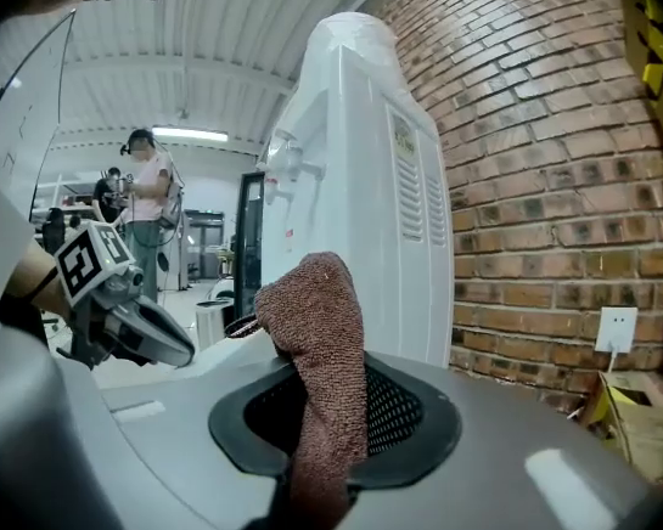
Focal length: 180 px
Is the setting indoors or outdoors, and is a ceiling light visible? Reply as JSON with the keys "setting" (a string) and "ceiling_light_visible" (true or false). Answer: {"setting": "indoors", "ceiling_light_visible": true}
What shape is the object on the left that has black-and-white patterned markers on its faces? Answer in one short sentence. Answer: It is shaped like a cube.
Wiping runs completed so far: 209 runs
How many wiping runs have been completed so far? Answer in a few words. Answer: 209 runs
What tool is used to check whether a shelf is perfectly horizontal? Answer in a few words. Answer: A spirit level
Which of the cloth near (x=316, y=321) and point (x=241, y=382) is at the front, depth-wise? Answer: Point (x=241, y=382).
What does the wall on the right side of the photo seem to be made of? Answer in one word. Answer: Brick
